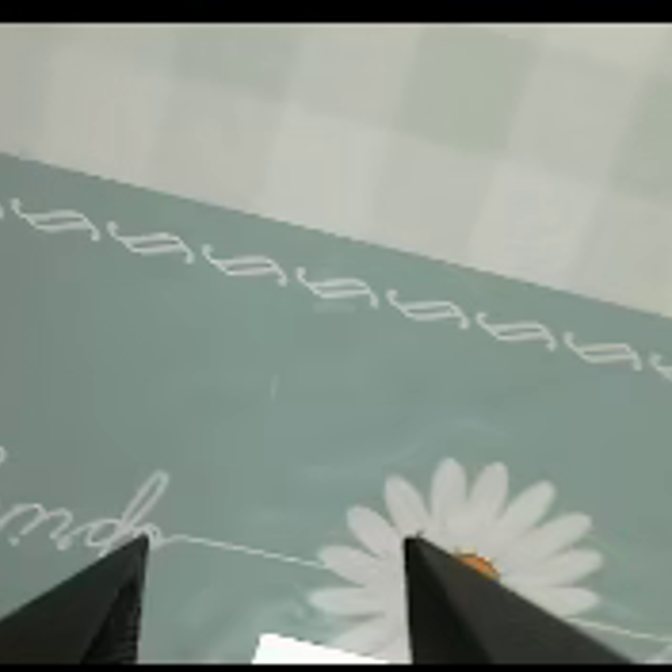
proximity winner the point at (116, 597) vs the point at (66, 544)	point at (116, 597)
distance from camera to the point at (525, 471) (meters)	0.358
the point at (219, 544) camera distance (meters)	0.355
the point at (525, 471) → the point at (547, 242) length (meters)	0.092
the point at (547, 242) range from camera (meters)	0.334
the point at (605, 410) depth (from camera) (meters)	0.354
